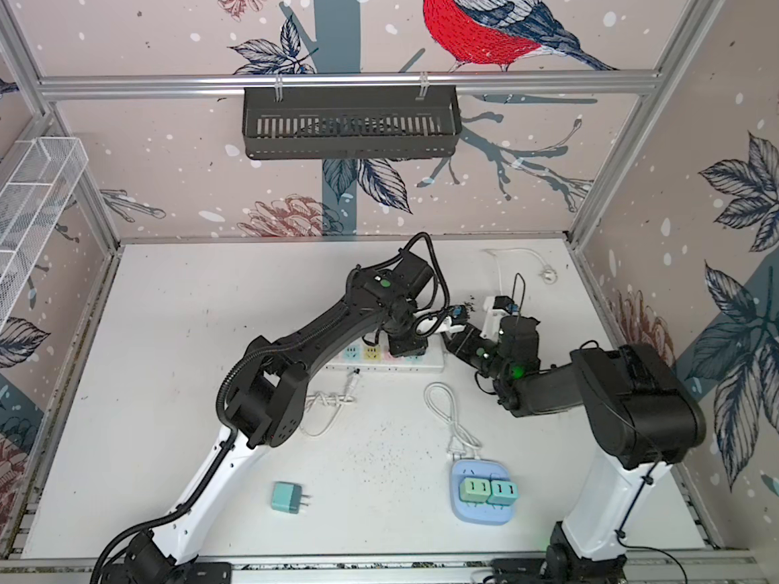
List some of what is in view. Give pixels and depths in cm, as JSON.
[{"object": "teal charger", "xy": [286, 497], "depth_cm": 81.8}]
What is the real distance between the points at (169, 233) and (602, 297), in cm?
107.9
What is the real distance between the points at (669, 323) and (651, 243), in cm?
15.9
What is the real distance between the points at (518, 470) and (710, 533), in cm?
33.0
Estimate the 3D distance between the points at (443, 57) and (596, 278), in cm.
66.2
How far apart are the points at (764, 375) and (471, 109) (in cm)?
67.2
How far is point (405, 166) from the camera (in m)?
1.122
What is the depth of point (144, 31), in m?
0.887
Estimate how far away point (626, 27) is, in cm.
88.5
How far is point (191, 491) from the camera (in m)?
0.645
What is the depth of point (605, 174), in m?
1.113
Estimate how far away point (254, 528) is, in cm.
82.6
